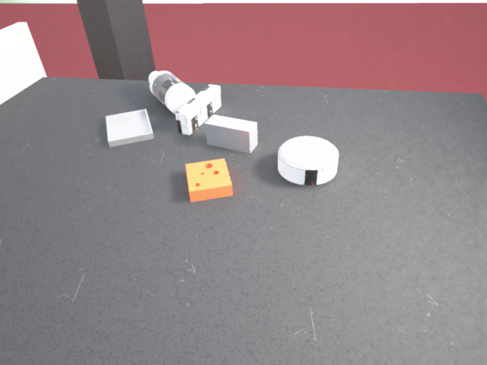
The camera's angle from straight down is 53 degrees.
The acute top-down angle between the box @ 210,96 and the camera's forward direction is 26 degrees.
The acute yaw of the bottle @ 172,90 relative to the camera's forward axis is 30 degrees.
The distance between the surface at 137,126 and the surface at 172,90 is 9 cm.
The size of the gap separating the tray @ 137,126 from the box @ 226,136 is 10 cm.
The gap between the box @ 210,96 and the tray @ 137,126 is 4 cm.
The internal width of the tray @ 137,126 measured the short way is 7 cm.
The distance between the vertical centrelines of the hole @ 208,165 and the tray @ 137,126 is 22 cm.
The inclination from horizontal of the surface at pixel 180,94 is 90 degrees.
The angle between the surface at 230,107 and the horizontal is 0 degrees.
